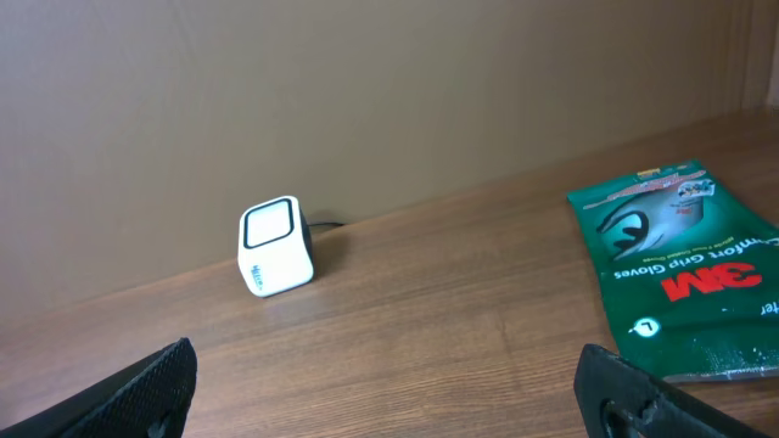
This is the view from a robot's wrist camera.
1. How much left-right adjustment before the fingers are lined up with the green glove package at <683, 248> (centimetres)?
My estimate is 25.6 centimetres to the right.
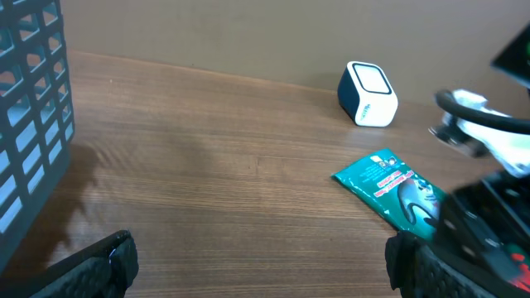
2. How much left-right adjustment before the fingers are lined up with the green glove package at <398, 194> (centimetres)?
My estimate is 18.2 centimetres to the right.
